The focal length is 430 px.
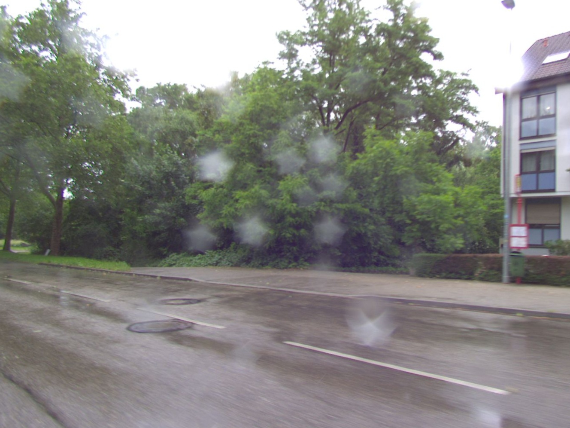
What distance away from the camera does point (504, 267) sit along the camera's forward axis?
1325 centimetres

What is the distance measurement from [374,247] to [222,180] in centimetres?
992

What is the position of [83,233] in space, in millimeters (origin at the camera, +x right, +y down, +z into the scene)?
(-19811, 1853, 44532)

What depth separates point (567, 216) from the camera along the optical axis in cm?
2000

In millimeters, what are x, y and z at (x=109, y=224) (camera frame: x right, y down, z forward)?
(-18808, 1073, 48442)

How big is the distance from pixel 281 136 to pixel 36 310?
1196 centimetres

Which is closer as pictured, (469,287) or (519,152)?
(469,287)

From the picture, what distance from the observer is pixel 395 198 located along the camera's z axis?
16.0 meters

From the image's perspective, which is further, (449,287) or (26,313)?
(449,287)

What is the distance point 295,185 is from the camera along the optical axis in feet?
58.5

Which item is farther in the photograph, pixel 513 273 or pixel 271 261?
pixel 271 261

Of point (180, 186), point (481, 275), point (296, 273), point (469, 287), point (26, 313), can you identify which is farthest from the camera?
point (180, 186)

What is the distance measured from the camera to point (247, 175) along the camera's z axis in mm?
19592

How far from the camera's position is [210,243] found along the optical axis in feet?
86.9

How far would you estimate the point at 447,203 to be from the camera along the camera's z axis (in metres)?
14.3

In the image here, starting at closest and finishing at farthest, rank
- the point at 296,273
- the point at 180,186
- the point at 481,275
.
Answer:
the point at 481,275
the point at 296,273
the point at 180,186

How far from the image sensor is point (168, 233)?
88.6ft

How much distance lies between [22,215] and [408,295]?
5413 cm

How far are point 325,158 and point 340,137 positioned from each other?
691cm

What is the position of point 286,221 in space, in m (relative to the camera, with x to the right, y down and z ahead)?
(0.07, 0.35, 19.28)

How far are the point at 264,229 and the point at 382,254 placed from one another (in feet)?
27.4

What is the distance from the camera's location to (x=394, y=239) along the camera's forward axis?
23.2 metres

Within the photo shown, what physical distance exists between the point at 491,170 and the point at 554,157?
74.4ft
